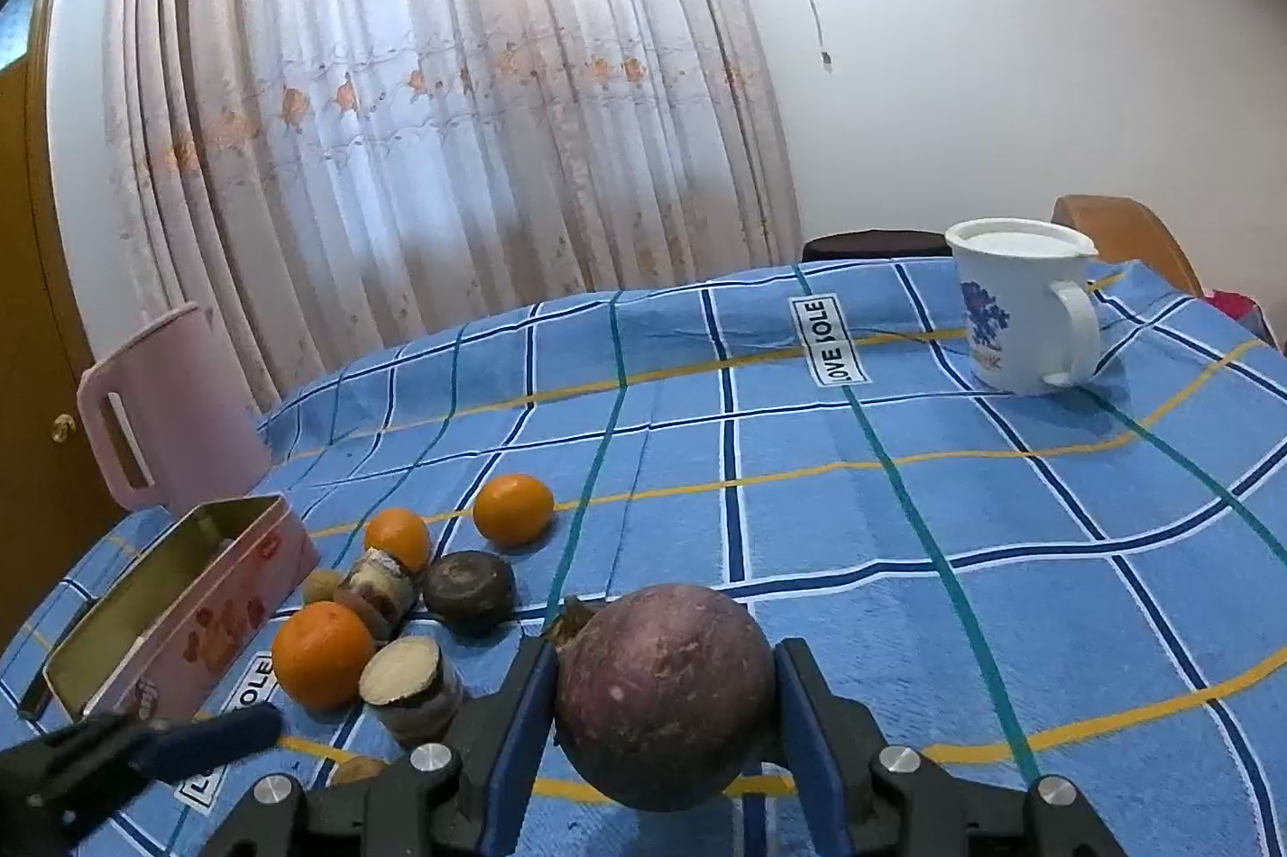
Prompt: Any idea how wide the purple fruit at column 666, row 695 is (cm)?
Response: 4.4 centimetres

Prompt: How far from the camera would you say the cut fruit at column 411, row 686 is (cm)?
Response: 15.7 centimetres

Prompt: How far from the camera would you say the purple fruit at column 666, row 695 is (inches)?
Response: 3.8 inches

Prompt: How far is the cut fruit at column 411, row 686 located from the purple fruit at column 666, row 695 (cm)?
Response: 10.4 centimetres

